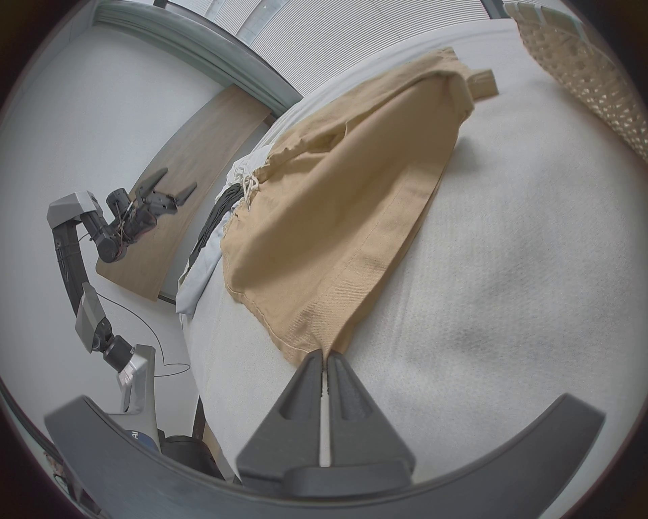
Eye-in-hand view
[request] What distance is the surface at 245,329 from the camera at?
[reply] 184 millimeters
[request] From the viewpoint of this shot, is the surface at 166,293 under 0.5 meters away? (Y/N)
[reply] N
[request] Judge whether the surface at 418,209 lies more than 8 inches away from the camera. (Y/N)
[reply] N
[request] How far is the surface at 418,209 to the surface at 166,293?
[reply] 1148 millimeters
